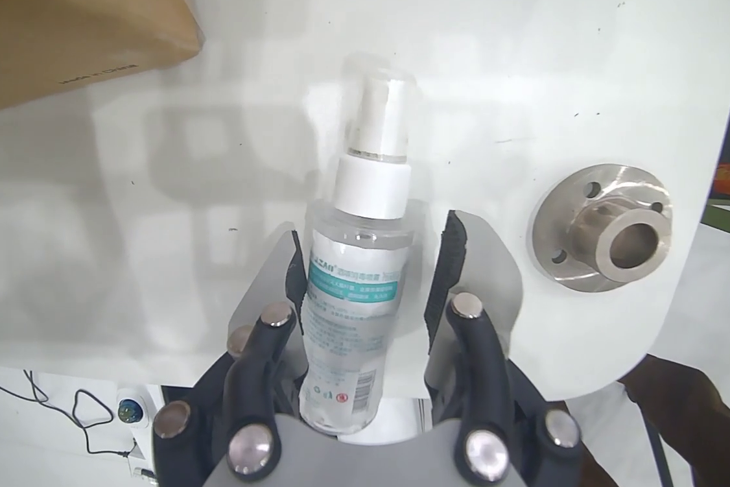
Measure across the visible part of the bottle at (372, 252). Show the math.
Real size: about 3.4 cm
Edges: (311, 249), (408, 255)
Size in the image = sqrt((408 - 311)^2 + (255 - 249)^2) = 97 px
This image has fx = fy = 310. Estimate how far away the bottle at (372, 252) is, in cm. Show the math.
Distance = focal length * real size / size in the image = 310 * 3.4 / 97 = 10.9 cm
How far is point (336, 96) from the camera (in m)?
0.122
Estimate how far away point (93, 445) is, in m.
1.016
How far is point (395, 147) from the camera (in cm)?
10.6
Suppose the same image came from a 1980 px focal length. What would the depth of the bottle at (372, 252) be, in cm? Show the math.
Distance = focal length * real size / size in the image = 1980 * 3.4 / 97 = 69.4 cm
